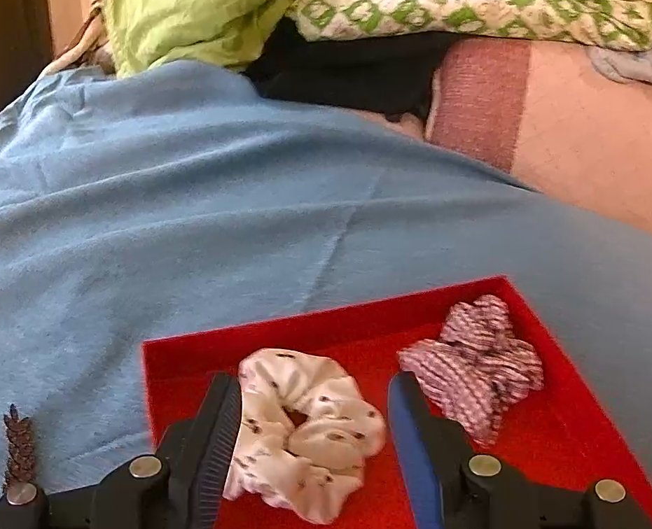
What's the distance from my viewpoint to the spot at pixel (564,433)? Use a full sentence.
The spot at pixel (564,433) sits 225 mm from the camera.

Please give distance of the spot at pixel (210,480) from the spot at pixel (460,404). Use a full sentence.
The spot at pixel (210,480) and the spot at pixel (460,404) are 163 mm apart.

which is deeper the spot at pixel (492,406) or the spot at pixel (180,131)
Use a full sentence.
Ranking the spot at pixel (492,406) and the spot at pixel (180,131) by depth, the farther comes out as the spot at pixel (180,131).

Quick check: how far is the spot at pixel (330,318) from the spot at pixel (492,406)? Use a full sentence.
The straight-line distance between the spot at pixel (330,318) and the spot at pixel (492,406) is 103 mm.

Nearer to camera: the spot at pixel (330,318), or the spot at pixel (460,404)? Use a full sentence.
Looking at the spot at pixel (330,318) and the spot at pixel (460,404), the camera sits closer to the spot at pixel (460,404).

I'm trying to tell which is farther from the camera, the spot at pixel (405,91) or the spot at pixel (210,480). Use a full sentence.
Comparing how far the spot at pixel (405,91) and the spot at pixel (210,480) are from the camera, the farther is the spot at pixel (405,91).

